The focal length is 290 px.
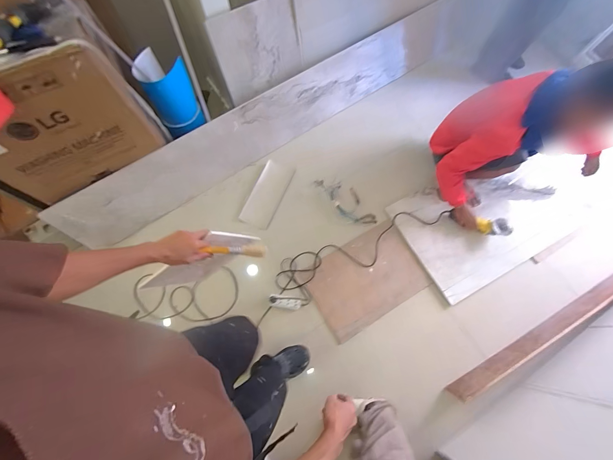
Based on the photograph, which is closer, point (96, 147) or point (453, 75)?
point (96, 147)

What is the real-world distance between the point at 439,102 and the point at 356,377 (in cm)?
163.2

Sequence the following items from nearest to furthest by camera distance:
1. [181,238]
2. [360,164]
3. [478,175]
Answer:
[181,238], [478,175], [360,164]

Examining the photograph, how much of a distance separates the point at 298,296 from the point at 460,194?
0.902 metres

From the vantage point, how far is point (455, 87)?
1789 mm

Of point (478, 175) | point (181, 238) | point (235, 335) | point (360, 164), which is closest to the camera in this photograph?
point (181, 238)

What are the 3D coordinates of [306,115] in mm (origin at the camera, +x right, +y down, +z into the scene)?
(-1, -650, 1624)

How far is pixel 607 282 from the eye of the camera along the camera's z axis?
1344mm

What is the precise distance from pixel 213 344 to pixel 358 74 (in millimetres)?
1596

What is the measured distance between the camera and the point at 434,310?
1374mm

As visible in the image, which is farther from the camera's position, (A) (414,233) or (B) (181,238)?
(A) (414,233)

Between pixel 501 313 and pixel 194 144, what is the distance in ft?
5.419

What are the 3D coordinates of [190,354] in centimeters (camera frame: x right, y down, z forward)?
(-19.4, 20.8, 47.9)

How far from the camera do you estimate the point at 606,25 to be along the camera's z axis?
5.327 ft

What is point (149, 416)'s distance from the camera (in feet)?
1.053

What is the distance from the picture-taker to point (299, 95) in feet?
4.932

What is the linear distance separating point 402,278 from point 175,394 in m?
1.238

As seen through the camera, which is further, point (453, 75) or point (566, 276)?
point (453, 75)

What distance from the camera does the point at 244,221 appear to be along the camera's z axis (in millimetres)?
1525

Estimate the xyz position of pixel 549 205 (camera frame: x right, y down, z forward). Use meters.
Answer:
(1.388, -0.142, 1.634)

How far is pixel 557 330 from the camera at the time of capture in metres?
1.218

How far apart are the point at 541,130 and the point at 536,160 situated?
734 millimetres

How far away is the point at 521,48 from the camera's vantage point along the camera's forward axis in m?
1.623
